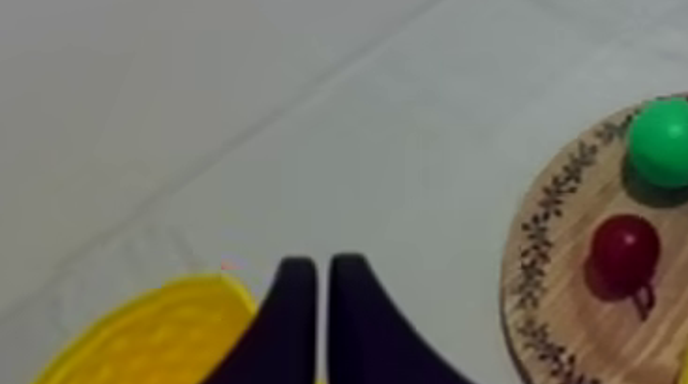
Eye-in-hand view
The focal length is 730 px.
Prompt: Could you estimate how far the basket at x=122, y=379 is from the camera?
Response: around 50.1 centimetres

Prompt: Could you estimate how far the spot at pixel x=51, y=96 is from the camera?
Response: around 62.4 centimetres

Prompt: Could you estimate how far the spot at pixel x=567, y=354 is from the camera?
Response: around 47.0 centimetres

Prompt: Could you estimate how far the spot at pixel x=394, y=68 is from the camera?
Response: around 75.2 centimetres

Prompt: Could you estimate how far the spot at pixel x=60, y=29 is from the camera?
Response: around 59.9 centimetres

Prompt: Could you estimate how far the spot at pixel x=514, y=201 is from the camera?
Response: around 58.6 centimetres

